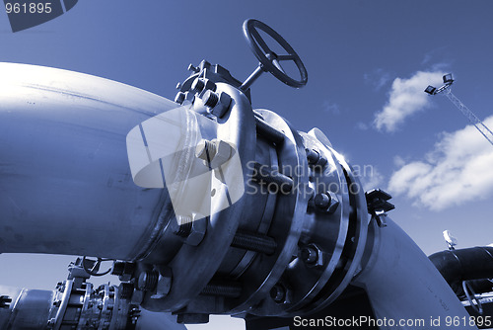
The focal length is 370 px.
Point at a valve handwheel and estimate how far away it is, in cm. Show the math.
Location: (271, 55)
Endpoints: (245, 21), (302, 86)
Size in the image = √((302 - 245)² + (86 - 21)²) = 86 px
Real size ≈ 31.5 cm
Distance = focal length × real size / size in the image = 370 × 31.5 / 86 = 135.5 cm
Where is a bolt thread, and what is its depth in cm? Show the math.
Location: (254, 242)
Endpoints: (233, 238), (276, 246)
Size in the image = √((276 - 233)² + (246 - 238)²) = 44 px
Real size ≈ 10.0 cm
Distance = focal length × real size / size in the image = 370 × 10.0 / 44 = 84.1 cm
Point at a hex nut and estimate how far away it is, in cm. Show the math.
Location: (196, 232)
Endpoints: (190, 244), (204, 217)
Size in the image = √((204 - 190)² + (244 - 217)²) = 30 px
Real size ≈ 6.1 cm
Distance = focal length × real size / size in the image = 370 × 6.1 / 30 = 75.2 cm
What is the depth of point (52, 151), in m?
0.684
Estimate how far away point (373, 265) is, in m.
1.124
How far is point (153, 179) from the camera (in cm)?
76.0
